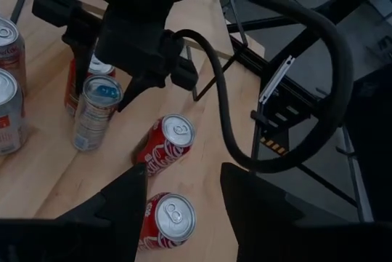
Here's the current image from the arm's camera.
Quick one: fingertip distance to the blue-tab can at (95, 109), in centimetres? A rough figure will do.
Around 21 centimetres.
